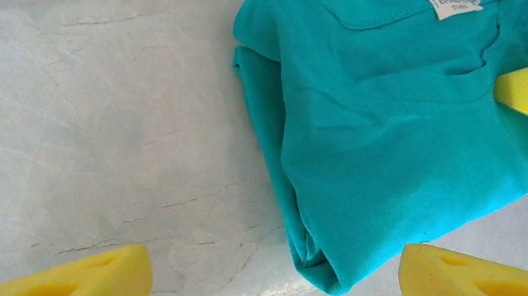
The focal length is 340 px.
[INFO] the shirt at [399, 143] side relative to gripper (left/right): right
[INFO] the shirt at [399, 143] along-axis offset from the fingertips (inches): 2.7
